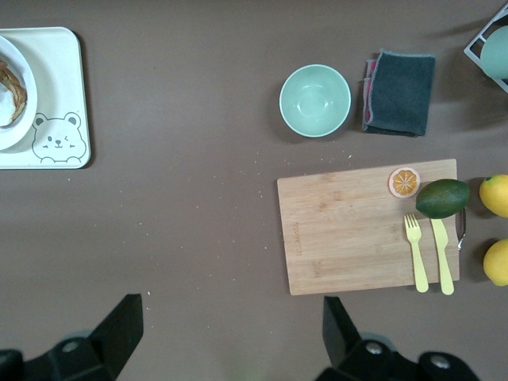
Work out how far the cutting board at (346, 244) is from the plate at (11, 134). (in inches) My estimate is 27.8 inches.
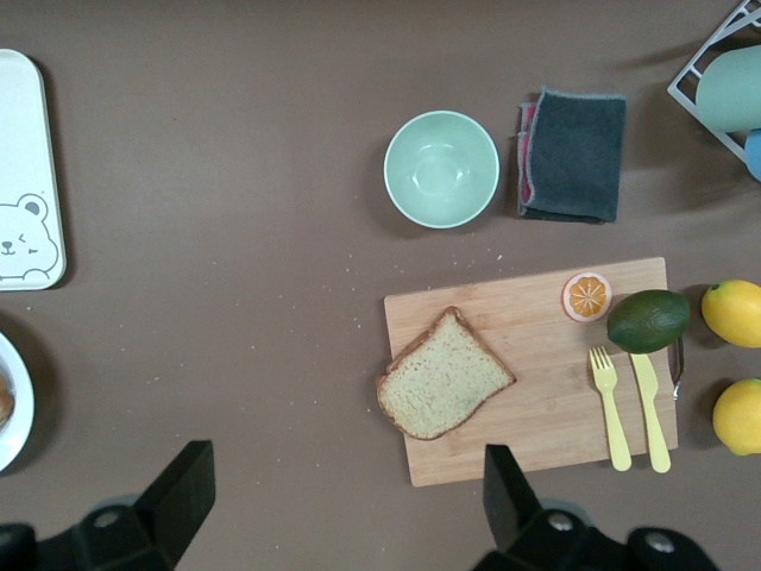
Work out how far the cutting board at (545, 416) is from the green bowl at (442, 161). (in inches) My estimate is 12.8 inches.
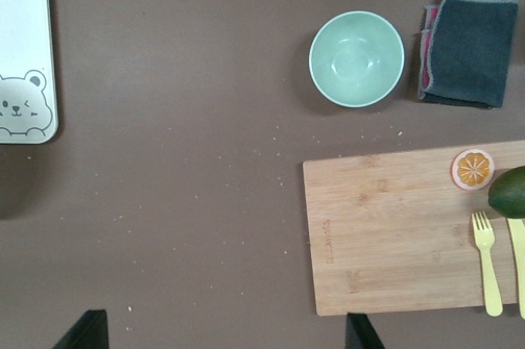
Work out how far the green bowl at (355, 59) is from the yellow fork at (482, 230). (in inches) My estimate is 11.7 inches.
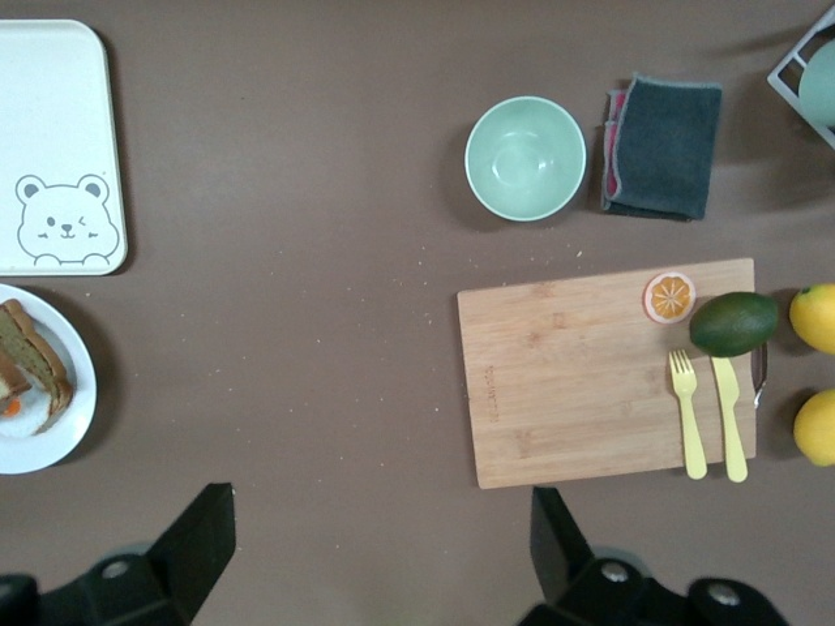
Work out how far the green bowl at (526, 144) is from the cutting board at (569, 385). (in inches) My estimate is 10.7 inches.
